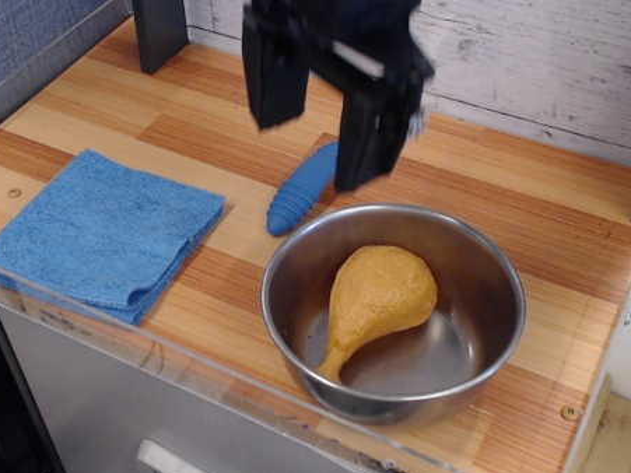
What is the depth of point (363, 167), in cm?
33.2
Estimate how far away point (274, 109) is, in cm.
37.9
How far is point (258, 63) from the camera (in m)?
0.357
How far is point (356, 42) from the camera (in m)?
0.312
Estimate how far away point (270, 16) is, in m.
0.352
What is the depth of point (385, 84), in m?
0.312
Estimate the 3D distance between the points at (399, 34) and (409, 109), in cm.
3.0
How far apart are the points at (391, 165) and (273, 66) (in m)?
0.066
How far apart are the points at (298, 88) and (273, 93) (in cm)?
1.5
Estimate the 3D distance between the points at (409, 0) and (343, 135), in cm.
5.8
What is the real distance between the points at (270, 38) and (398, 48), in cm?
6.4
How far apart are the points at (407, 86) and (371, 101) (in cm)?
1.4
